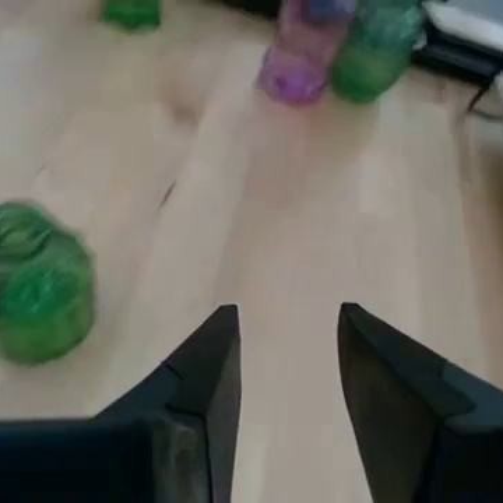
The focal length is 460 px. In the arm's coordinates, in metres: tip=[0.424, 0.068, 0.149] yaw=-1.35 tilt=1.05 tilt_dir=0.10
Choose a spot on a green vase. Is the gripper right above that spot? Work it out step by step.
Green vase: pixel (30, 267)
Spot straight below the gripper: (201, 477)
Error right in the picture ≈ -0.091 m
Error up in the picture ≈ 0.070 m
Picture right, in the arm's axes = (cos(yaw), sin(yaw)) = (cos(-1.35), sin(-1.35)) = (0.219, -0.976)
Picture up, in the arm's axes = (-sin(yaw), cos(yaw)) = (0.976, 0.219)
Move = error right · picture right + error up · picture up = -0.091 · (0.219, -0.976) + 0.070 · (0.976, 0.219) = (0.048, 0.104) m
Target = tip + move = (0.424, 0.068) + (0.048, 0.104) = (0.472, 0.172) m
Length of the move = √(0.048² + 0.104²) = 0.115 m
Lined up (within 0.02 m)? 0.115 ≥ 0.02, so no
